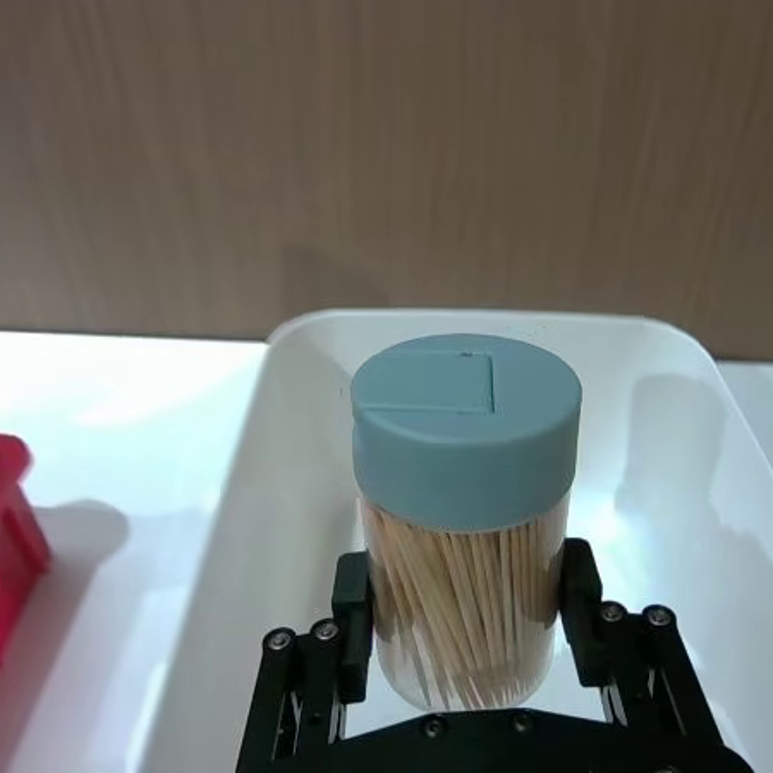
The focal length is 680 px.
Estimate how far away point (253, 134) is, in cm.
38.7
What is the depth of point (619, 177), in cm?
39.7
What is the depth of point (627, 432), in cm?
33.9
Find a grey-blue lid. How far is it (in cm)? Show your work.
Position in the image: (464, 430)
Endpoints: (354, 432), (576, 432)
Size in the image = 576 - 354 = 222 px
True size: about 4.1 cm
Distance from the camera = focal length * true size / size in the image = 680 * 4.1 / 222 = 12.6 cm
